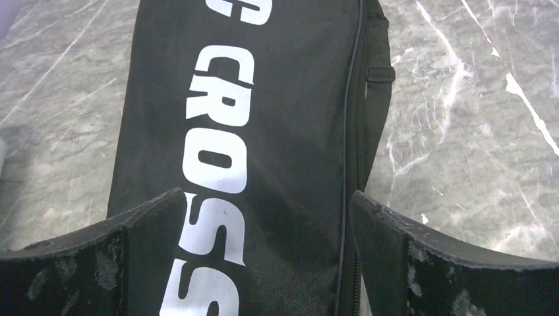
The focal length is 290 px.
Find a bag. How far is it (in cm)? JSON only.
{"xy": [261, 78], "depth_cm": 22.2}
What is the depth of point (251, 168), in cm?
18.8
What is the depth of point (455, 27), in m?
0.255
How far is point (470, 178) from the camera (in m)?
0.191
